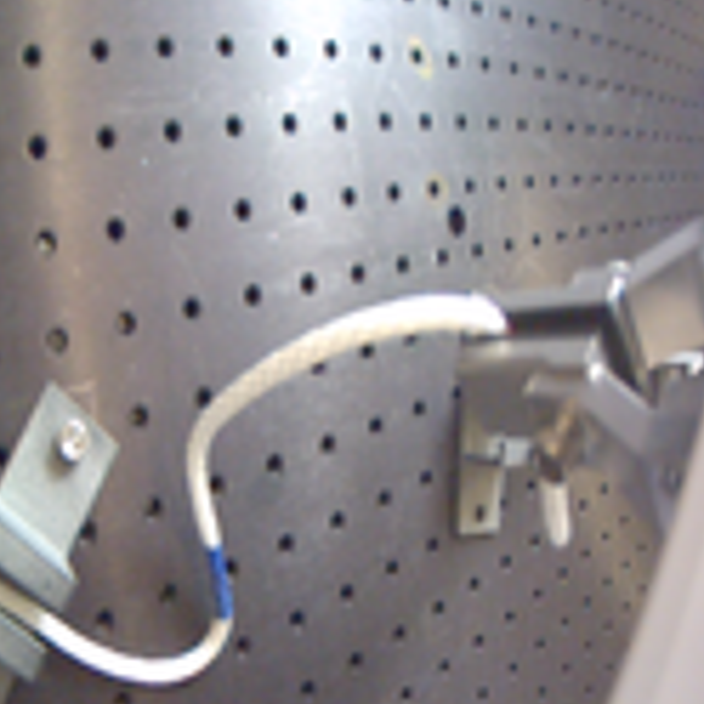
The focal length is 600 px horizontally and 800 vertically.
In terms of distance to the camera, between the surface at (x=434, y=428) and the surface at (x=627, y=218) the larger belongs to the surface at (x=627, y=218).
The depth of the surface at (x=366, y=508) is 0.248 m.
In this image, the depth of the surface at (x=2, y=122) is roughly 0.168 m.
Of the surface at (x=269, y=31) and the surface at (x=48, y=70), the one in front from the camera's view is the surface at (x=48, y=70).
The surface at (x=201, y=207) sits 0.209 m from the camera.
